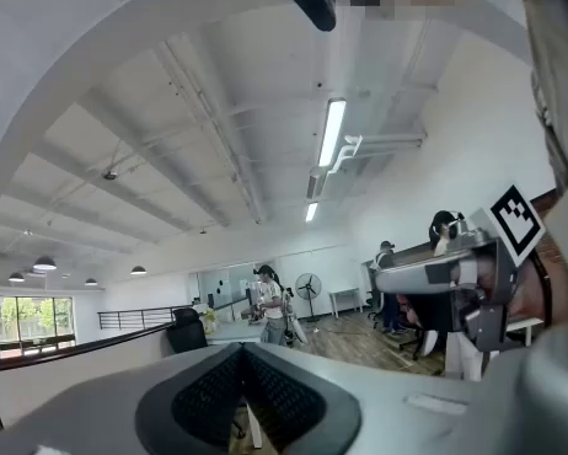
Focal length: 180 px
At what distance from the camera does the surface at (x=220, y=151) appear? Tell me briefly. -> It's roughly 9.7ft from the lens.
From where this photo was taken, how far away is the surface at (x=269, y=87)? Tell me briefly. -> 7.0ft from the camera.
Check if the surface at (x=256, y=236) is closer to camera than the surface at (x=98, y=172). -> no
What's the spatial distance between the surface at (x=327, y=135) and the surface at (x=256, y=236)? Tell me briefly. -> It comes to 14.0ft.
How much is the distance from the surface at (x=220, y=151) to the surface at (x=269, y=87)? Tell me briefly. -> Around 4.3ft.
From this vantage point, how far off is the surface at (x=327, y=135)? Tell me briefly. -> That's 7.9ft.
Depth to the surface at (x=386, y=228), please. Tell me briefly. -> Somewhere near 14.1ft.
